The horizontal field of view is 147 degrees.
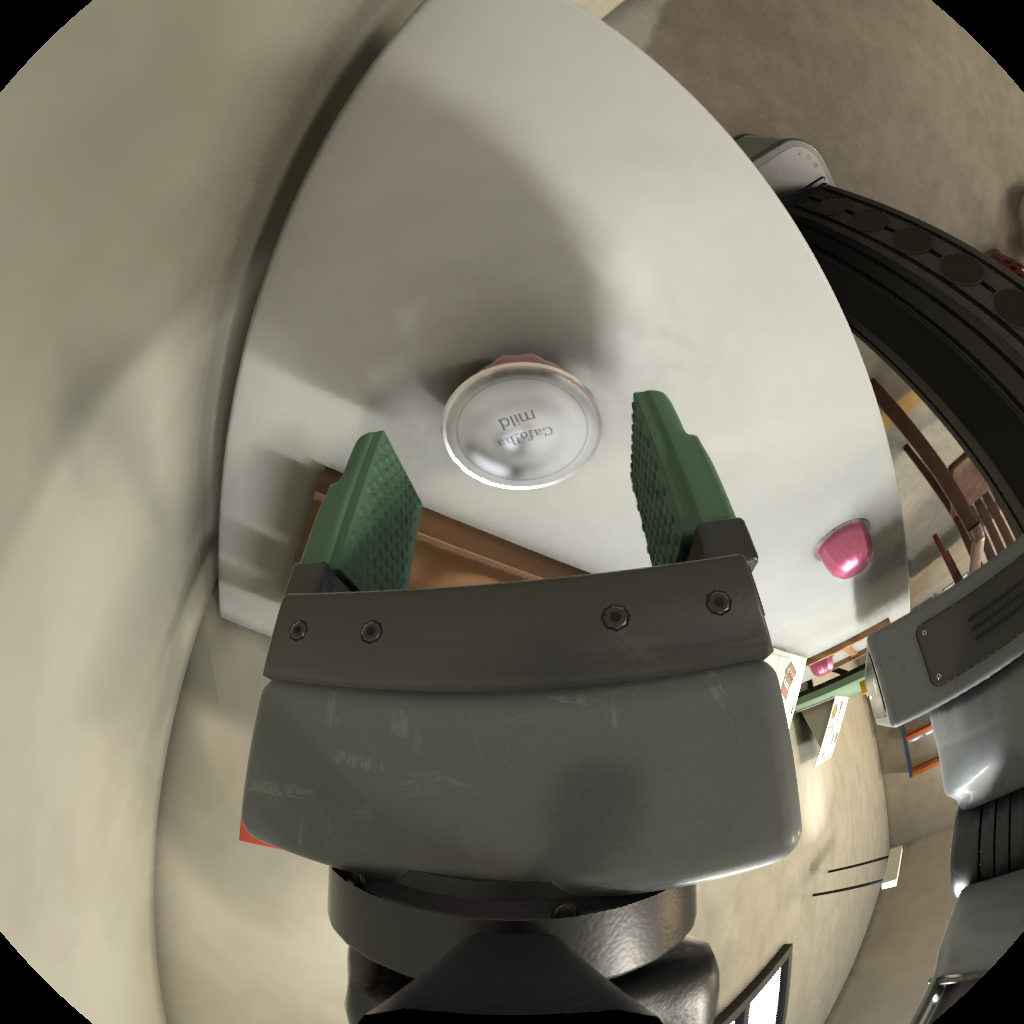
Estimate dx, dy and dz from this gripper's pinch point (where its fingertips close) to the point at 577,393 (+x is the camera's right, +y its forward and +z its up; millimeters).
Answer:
(20, -5, 19)

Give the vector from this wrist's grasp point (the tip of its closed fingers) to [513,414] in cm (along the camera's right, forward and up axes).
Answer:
(0.0, 0.3, 1.4)

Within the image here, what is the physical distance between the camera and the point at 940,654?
15.3 cm

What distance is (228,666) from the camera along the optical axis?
34.6 centimetres

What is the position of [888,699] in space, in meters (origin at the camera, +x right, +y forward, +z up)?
(0.276, 0.175, -0.137)

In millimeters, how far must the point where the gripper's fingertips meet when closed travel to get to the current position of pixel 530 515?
93

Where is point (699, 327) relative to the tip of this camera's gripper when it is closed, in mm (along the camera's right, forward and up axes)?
(72, 1, 52)

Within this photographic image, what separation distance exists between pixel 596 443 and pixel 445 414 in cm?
5.5

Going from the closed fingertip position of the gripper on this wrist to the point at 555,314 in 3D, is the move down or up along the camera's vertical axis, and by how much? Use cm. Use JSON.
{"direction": "up", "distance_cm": 5.2}

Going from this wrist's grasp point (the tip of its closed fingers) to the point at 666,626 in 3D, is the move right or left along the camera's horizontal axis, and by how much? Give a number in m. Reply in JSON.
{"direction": "right", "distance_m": 0.024}

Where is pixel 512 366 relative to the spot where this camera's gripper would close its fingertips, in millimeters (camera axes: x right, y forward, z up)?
(-1, -13, 25)

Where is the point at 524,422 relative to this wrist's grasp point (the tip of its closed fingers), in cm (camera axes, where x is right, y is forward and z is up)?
(0.4, 0.6, 1.2)

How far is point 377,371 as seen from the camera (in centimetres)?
14.9

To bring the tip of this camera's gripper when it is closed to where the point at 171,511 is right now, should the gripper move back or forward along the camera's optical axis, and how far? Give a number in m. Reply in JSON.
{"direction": "forward", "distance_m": 0.040}

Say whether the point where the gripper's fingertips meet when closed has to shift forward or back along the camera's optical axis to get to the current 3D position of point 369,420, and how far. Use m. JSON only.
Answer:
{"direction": "forward", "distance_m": 0.038}

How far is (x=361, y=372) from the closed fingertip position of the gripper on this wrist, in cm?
7.5

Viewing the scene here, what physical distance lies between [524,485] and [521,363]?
5.4 centimetres

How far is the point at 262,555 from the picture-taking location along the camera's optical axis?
0.26 meters

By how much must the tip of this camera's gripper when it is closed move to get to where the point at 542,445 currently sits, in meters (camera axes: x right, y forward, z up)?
(0.010, 0.014, 0.005)

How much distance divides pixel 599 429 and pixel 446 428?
54mm
